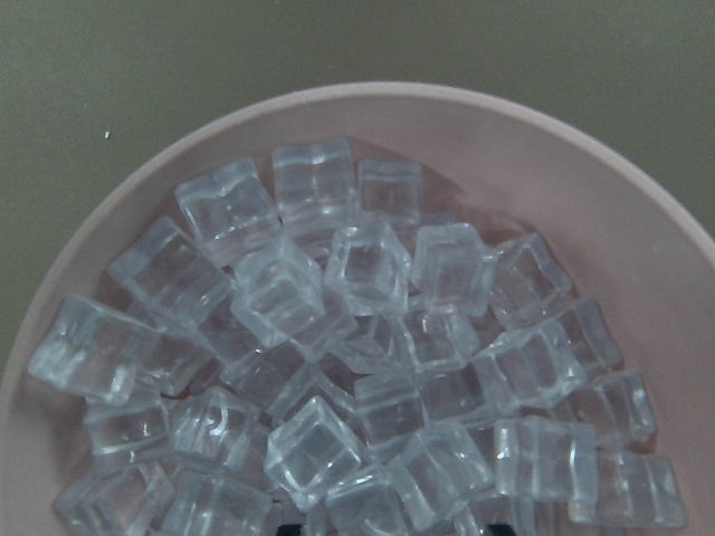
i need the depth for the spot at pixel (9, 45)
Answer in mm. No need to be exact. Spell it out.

Two hundred fifty-nine millimetres

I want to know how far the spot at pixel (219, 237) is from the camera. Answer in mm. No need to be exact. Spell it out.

One hundred fifty-three millimetres

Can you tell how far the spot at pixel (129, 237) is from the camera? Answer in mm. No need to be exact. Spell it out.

One hundred fifty millimetres

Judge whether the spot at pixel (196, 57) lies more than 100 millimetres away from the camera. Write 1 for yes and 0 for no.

1

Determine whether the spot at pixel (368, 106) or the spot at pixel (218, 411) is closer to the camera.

The spot at pixel (368, 106)

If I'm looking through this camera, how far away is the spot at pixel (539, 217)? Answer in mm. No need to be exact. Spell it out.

One hundred sixty-three millimetres

